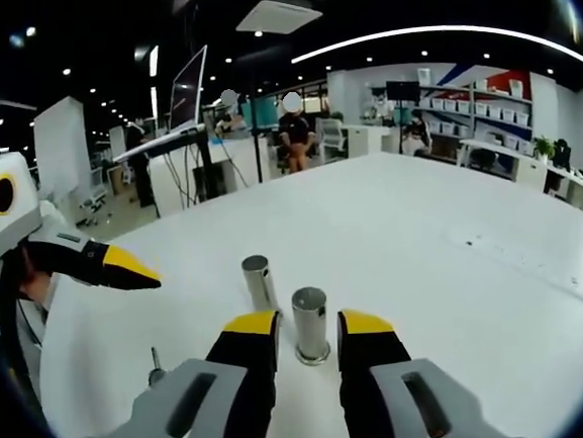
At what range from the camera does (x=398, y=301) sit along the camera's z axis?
0.17 meters

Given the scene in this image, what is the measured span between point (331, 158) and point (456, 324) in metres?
3.84

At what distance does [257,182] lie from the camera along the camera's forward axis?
84.50 inches

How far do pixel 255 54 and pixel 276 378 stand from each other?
2000mm

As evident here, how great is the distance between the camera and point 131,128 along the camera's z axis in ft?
8.51

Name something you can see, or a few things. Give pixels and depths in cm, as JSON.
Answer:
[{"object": "bracketed pin", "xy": [310, 314], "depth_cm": 10.6}, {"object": "white table", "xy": [446, 273], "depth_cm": 18.7}, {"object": "spare pin", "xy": [258, 278], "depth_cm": 14.2}]

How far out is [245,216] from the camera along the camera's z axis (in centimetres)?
37.1

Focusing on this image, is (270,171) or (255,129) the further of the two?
(270,171)

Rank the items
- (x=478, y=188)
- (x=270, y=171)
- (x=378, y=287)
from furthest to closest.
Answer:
(x=270, y=171) > (x=478, y=188) > (x=378, y=287)

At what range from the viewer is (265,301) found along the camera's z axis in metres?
0.15

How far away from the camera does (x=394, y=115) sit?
3349 mm

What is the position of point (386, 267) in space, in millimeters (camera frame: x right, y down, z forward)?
(104, 54, 216)

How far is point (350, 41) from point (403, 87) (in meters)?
1.60

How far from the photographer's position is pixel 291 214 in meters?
0.36

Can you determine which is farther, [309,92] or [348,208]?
[309,92]

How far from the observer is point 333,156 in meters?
3.81

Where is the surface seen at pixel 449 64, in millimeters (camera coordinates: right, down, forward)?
(3701, -3669, 2985)

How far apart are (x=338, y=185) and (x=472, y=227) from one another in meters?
0.30
